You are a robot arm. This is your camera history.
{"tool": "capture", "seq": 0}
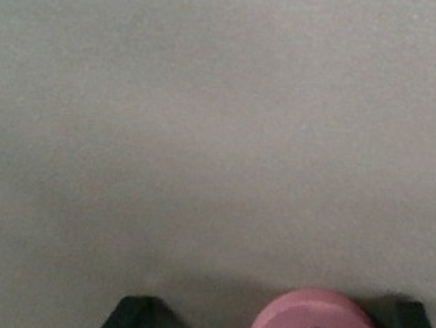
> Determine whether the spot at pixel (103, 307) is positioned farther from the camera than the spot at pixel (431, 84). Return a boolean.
True
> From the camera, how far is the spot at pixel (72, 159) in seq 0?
Around 152 millimetres.
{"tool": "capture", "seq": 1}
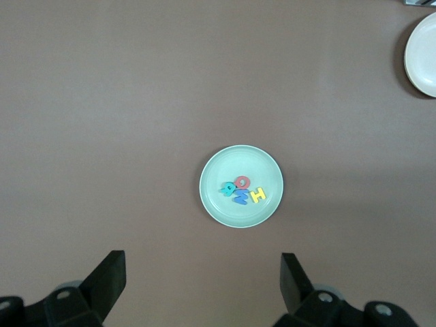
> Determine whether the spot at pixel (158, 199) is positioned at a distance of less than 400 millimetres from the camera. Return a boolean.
False
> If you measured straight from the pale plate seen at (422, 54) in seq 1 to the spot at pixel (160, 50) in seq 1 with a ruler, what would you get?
Around 620 millimetres.
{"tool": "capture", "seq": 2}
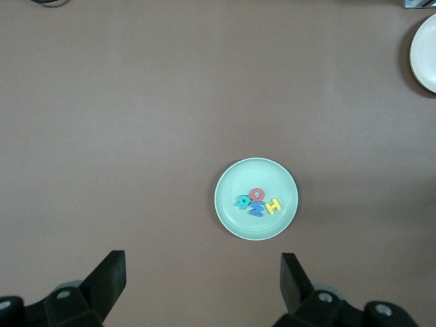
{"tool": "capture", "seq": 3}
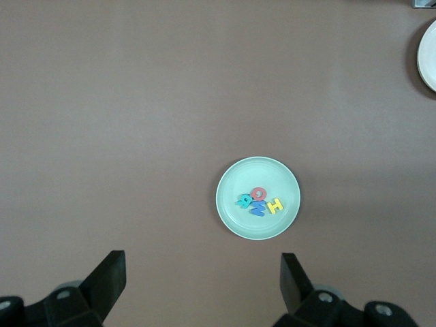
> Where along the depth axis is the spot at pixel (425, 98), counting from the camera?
Around 630 millimetres.
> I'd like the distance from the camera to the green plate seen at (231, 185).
Around 640 millimetres.
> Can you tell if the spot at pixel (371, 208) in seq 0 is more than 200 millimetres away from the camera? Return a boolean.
False
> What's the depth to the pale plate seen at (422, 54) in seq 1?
Around 623 millimetres.
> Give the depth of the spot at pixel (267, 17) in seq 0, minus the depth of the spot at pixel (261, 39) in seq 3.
-483 millimetres.
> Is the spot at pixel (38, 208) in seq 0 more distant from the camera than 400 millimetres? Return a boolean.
False
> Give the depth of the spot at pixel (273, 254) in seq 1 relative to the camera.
Around 672 millimetres.
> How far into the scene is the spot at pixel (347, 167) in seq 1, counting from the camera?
Around 655 millimetres.
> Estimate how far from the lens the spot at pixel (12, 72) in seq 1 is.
Around 600 millimetres.
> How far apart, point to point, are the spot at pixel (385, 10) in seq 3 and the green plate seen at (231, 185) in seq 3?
Around 548 millimetres.
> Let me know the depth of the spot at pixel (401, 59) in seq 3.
Around 623 millimetres.
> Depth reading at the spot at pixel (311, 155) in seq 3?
Around 639 millimetres.
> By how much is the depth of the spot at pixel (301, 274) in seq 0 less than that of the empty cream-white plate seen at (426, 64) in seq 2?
471 millimetres.
